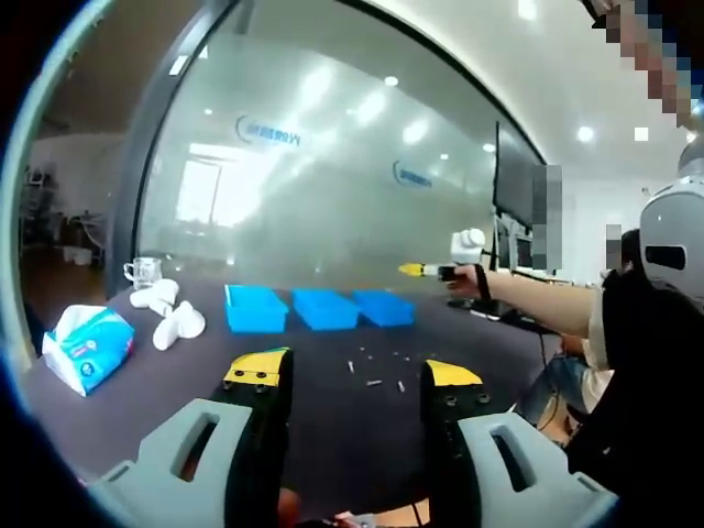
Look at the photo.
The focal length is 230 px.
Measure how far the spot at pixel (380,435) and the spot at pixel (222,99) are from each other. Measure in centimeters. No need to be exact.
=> around 95 cm
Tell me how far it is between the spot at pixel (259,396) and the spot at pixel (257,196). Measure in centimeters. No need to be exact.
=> around 73 cm
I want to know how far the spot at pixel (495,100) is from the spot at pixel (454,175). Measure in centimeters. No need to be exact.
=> around 112 cm
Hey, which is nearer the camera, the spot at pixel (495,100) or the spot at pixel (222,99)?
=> the spot at pixel (222,99)
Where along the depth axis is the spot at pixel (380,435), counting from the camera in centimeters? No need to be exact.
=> around 20 cm
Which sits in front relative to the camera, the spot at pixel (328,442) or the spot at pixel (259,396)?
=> the spot at pixel (259,396)
